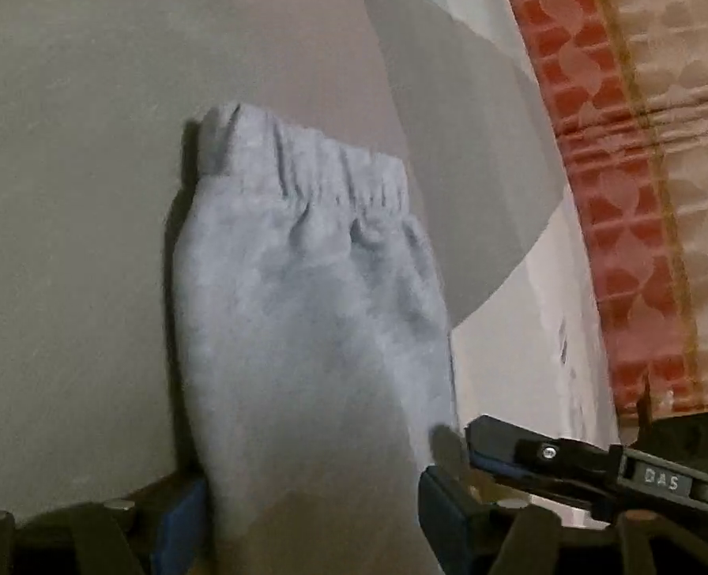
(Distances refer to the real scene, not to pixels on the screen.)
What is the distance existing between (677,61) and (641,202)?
552mm

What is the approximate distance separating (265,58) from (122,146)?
72mm

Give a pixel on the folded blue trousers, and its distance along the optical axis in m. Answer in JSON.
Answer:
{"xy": [309, 312], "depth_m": 0.163}

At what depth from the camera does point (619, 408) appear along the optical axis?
218.8 cm

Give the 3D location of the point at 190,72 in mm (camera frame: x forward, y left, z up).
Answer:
(143, 41, 56)

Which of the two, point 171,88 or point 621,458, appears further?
point 621,458

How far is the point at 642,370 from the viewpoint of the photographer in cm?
214.9

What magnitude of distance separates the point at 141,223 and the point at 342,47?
139 millimetres

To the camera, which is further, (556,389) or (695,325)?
(695,325)

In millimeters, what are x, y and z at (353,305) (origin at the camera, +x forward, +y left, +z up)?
(178, 0, -5)

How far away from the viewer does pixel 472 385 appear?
0.284 m

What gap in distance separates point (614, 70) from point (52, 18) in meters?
2.203

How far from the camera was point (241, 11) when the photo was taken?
0.167 metres

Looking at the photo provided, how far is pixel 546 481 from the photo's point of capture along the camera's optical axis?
270 millimetres

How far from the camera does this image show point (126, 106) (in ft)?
0.399

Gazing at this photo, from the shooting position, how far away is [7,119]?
0.093 metres

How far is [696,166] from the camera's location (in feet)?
6.195

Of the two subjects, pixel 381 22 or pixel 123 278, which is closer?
pixel 123 278
